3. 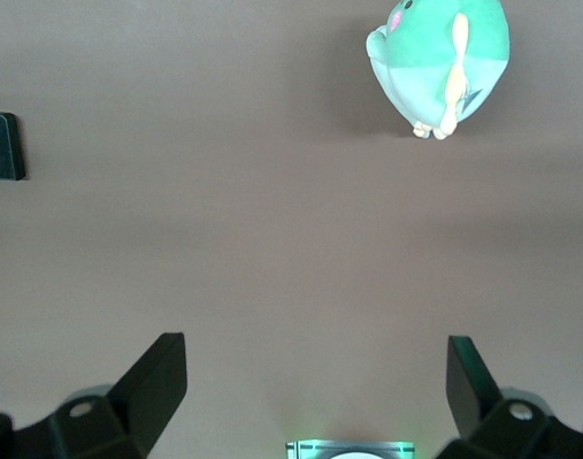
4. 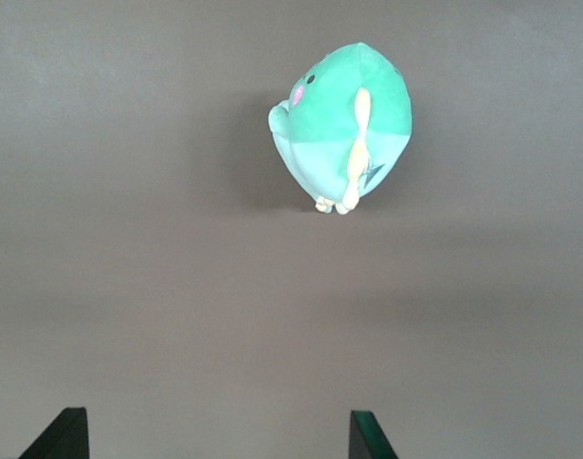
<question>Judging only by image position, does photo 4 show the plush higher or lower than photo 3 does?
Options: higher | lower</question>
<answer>lower</answer>
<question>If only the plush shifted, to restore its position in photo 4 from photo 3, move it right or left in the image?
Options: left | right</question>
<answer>left</answer>
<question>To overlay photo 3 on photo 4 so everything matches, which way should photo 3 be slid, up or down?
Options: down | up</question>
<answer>down</answer>
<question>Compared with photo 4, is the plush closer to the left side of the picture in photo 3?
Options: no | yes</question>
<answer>no</answer>
